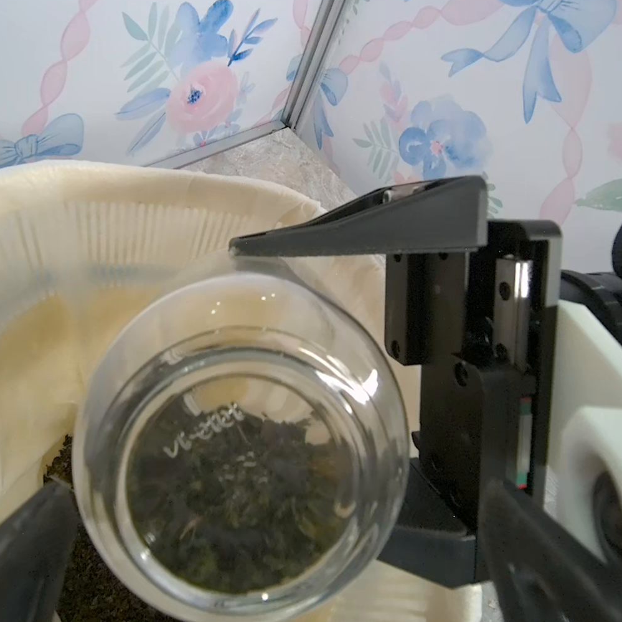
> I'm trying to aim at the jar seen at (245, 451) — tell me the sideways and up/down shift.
The gripper is lined up with the jar seen at (245, 451) once it moves 0.7 cm to the left and 1.1 cm up.
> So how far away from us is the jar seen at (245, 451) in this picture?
From the viewpoint of this photo, the jar seen at (245, 451) is 9.2 cm away.
